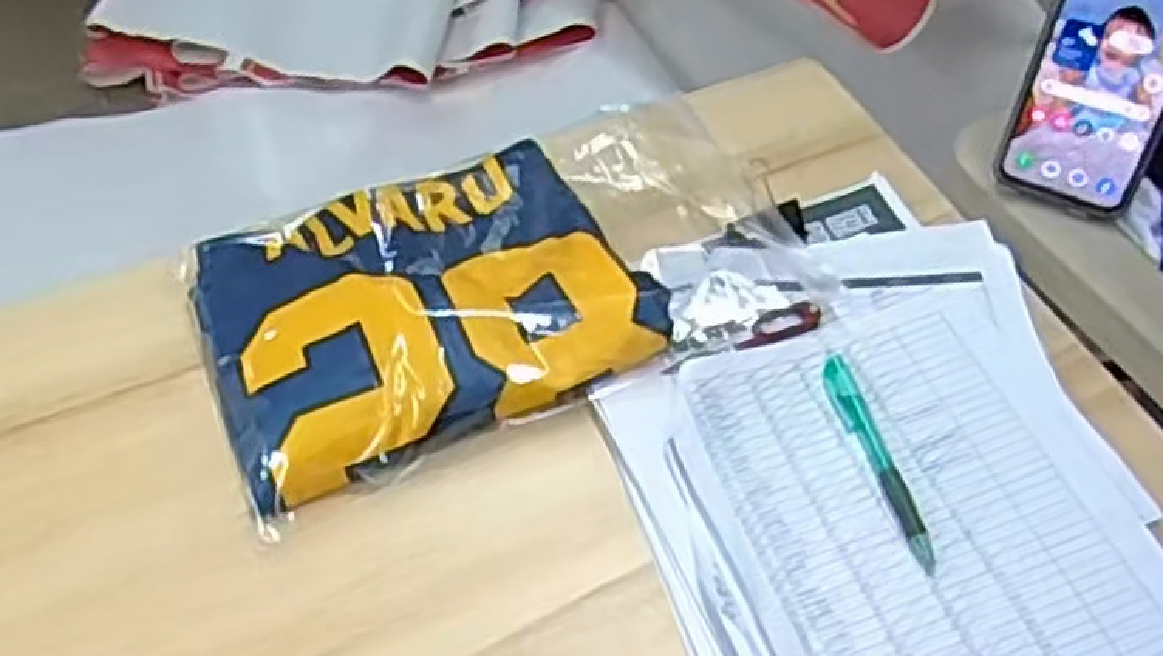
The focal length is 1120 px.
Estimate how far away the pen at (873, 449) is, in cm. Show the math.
Opposite edges: (827, 357), (933, 572)
Physical size across the view ≈ 13.2 cm
Size in the image = √((933 − 827)² + (572 − 357)²) = 240 px
Depth = focal length × physical size ÷ size in the image = 1120 × 13.2 ÷ 240 = 61.6 cm
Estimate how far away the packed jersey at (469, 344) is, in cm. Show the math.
Opposite edges: (211, 395), (761, 182)
Physical size across the view ≈ 36.4 cm
Size in the image = √((761 − 211)² + (395 − 182)²) = 590 px
Depth = focal length × physical size ÷ size in the image = 1120 × 36.4 ÷ 590 = 69.1 cm
